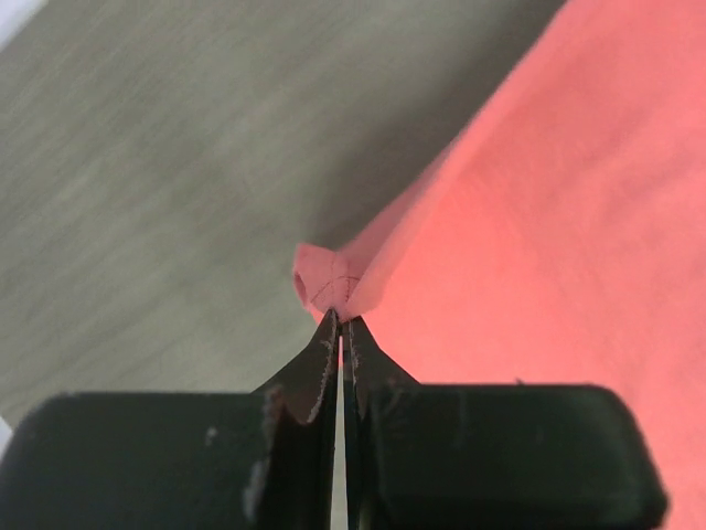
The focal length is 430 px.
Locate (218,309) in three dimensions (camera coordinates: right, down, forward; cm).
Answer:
(-8.1, 2.5, 25.9)

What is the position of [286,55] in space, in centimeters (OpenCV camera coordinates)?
(-3.4, -10.5, 21.3)

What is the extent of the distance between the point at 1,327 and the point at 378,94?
292mm

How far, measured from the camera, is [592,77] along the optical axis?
0.621 feet

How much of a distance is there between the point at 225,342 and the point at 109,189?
0.11m

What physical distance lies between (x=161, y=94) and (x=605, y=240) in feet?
0.78

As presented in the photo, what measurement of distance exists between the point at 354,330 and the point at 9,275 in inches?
10.72

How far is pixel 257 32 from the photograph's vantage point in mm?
212

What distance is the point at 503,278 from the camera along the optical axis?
0.22 metres

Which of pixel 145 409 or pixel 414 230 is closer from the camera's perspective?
pixel 145 409

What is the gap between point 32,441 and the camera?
31mm

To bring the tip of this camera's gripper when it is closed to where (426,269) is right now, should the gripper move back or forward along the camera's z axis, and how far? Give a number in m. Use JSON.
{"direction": "forward", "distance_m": 0.075}

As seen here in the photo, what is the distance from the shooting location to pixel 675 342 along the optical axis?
0.700 ft

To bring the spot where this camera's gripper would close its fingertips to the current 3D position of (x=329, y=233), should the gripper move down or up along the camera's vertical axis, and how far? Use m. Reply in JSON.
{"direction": "up", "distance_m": 0.036}

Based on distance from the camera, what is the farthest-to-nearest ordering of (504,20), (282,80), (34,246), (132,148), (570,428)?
(34,246) → (132,148) → (282,80) → (504,20) → (570,428)

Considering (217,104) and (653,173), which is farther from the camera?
(217,104)

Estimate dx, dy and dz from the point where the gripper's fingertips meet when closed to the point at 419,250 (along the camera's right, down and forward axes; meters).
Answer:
(0.037, -0.027, 0.073)

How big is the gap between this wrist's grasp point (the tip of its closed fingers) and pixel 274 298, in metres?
0.11

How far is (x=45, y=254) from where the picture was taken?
0.27 m

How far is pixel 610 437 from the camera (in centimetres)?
3.2

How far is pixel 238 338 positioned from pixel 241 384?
3.2 centimetres

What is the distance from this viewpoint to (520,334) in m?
0.23

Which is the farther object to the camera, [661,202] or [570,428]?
[661,202]

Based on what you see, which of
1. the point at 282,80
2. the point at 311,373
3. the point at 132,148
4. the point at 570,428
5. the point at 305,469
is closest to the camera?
the point at 570,428

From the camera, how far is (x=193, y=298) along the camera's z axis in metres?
0.26

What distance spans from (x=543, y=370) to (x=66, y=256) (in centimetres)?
28.9

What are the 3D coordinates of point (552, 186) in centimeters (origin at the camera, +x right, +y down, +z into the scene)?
(9.4, -3.8, 20.4)
